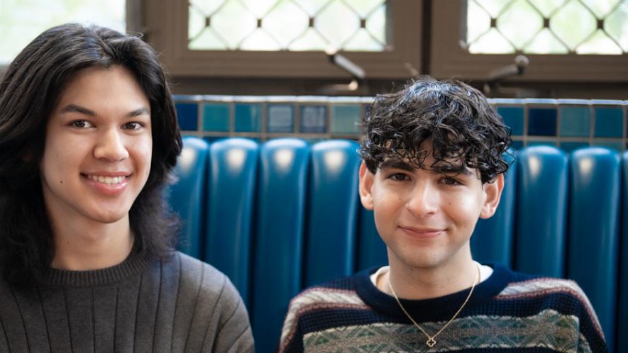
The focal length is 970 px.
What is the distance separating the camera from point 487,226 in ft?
6.50

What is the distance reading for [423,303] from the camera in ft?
5.48

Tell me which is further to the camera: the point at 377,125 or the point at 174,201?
the point at 174,201

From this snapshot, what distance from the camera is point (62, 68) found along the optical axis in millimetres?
1653

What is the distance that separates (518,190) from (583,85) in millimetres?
573

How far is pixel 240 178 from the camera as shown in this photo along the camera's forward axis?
2017 mm

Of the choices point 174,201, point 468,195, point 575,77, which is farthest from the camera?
point 575,77

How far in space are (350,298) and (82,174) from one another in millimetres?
520

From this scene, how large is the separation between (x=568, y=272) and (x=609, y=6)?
0.78m

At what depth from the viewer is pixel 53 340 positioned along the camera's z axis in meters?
1.66

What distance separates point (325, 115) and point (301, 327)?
0.68 metres

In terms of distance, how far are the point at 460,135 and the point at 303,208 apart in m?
0.52

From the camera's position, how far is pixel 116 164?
65.6 inches

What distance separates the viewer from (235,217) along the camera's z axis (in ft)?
6.58

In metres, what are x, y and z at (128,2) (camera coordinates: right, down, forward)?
(-0.47, -0.44, 2.48)

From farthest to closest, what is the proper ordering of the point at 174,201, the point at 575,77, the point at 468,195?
the point at 575,77 > the point at 174,201 > the point at 468,195

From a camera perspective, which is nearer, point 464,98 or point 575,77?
point 464,98

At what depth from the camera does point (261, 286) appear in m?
2.00

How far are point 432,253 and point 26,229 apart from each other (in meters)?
0.71

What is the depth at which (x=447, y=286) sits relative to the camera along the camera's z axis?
5.50 feet

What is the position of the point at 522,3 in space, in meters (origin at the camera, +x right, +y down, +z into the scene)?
(0.51, -0.43, 2.45)

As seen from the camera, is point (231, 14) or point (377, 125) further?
point (231, 14)

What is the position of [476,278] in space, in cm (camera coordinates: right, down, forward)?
(28, 18, 172)
